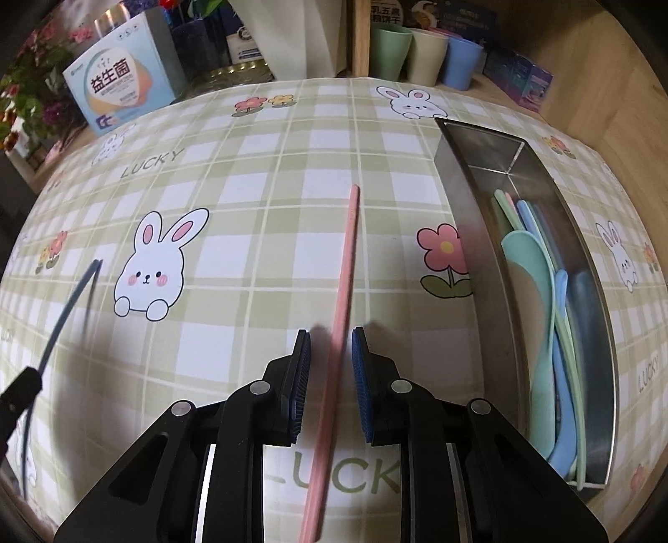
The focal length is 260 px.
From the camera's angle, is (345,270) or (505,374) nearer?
(505,374)

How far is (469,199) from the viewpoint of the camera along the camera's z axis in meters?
0.132

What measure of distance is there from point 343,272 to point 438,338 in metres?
0.065

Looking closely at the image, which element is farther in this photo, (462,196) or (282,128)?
(282,128)

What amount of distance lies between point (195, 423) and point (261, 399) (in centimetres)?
2.3

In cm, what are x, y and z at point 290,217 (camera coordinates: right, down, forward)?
(-2.6, -4.0, 16.7)

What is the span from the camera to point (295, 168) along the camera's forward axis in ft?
0.623

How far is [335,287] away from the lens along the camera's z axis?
0.143m

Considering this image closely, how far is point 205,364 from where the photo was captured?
124 millimetres

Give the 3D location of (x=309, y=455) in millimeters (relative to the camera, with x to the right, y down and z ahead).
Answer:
(-10, 86, 103)

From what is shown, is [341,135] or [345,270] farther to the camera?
[341,135]

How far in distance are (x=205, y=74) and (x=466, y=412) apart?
69.8 centimetres

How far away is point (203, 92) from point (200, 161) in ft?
1.031

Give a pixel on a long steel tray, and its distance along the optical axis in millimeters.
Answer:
(467, 217), 138 millimeters

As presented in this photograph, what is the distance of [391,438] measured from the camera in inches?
2.44

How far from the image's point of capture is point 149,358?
0.125 meters

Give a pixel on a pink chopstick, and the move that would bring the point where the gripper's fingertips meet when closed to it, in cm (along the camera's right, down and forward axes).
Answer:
(344, 287), offset (0.7, -3.1, 1.4)

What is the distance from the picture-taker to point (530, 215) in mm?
158

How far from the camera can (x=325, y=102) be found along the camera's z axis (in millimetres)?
245
